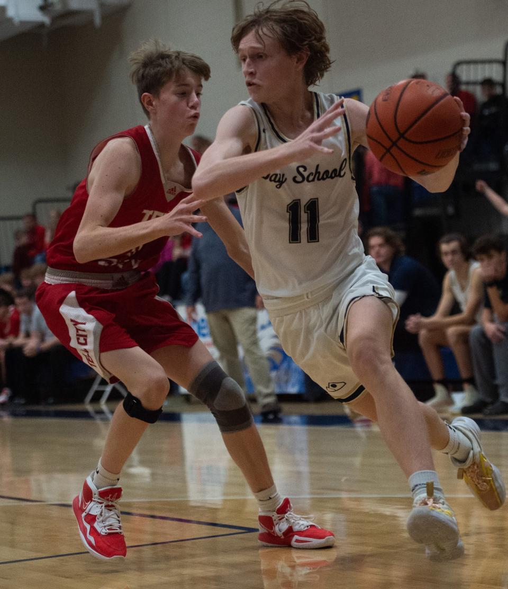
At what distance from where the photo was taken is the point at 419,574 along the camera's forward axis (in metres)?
2.90

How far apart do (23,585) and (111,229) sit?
1.19 meters

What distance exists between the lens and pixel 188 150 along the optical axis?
3738 millimetres

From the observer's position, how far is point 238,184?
2.79 metres

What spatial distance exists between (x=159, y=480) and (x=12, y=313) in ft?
23.6

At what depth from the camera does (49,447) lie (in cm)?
705

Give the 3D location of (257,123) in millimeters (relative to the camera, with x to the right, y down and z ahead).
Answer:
(13, -576, 3141)

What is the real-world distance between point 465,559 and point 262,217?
4.36ft

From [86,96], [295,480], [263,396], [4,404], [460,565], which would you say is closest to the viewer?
[460,565]

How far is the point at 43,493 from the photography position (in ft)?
16.0

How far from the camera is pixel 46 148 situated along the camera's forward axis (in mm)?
18391

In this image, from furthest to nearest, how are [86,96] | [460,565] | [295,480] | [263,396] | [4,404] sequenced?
[86,96]
[4,404]
[263,396]
[295,480]
[460,565]

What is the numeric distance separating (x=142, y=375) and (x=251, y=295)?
4.94 meters

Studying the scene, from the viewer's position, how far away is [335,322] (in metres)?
3.08

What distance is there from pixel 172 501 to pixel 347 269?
1862mm

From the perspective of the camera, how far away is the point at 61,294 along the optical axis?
11.3 feet

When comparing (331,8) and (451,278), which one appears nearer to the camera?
(451,278)

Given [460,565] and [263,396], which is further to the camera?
[263,396]

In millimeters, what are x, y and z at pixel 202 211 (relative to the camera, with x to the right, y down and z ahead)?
(-201, -324, 3619)

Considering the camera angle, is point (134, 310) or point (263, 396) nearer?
point (134, 310)

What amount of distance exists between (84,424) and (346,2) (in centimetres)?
687

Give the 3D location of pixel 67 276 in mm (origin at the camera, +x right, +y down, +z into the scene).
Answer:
(-707, -67, 3527)

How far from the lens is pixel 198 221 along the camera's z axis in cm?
305
